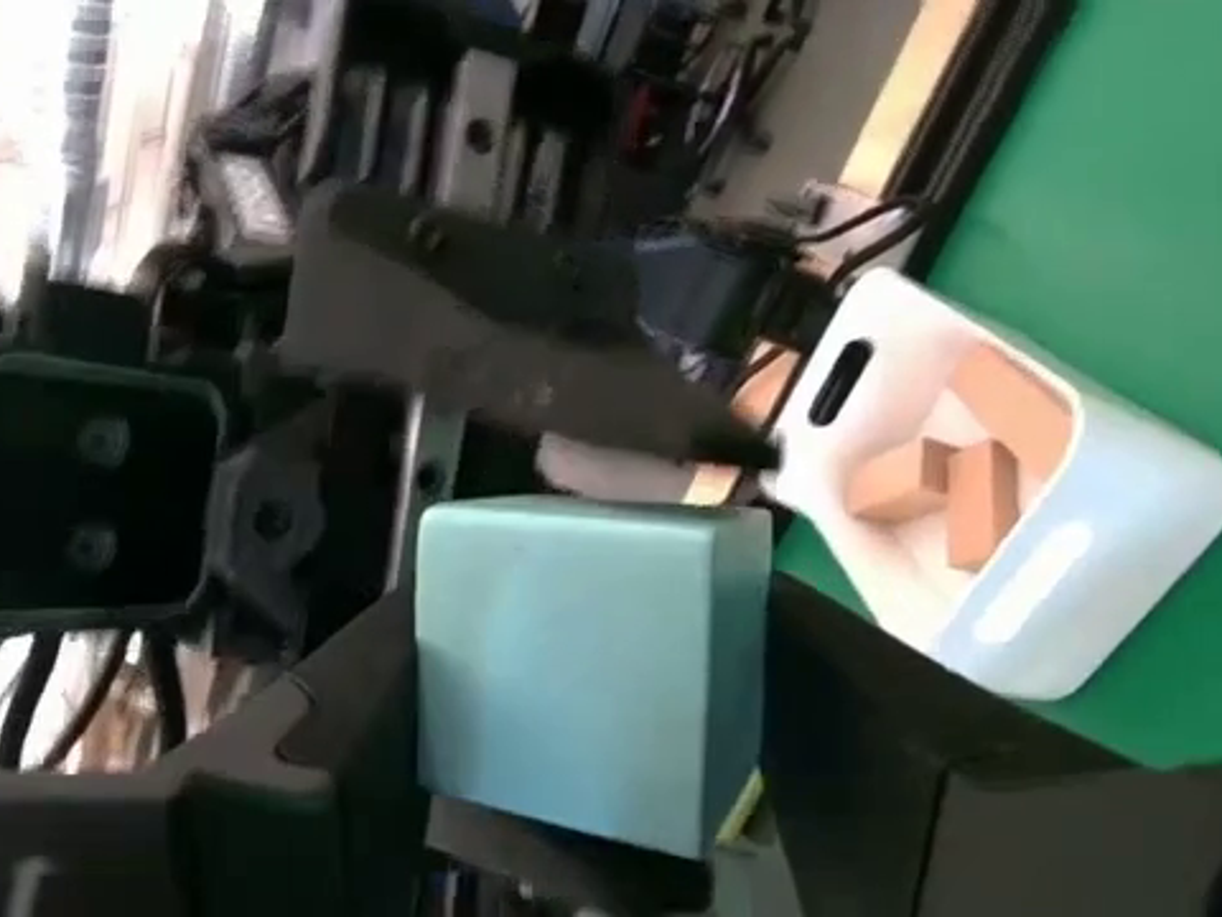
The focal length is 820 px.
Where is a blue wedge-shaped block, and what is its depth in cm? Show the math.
Location: (589, 599)
Edge pixels: (577, 829), (597, 506)
Size in pixels = √((597 - 577)² + (829 - 506)²) = 324 px
Real size ≈ 3.2 cm
Depth = focal length × real size / size in pixels = 820 × 3.2 / 324 = 8.1 cm
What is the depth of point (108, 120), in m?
3.768
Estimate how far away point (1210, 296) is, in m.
0.333
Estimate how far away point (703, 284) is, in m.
0.521
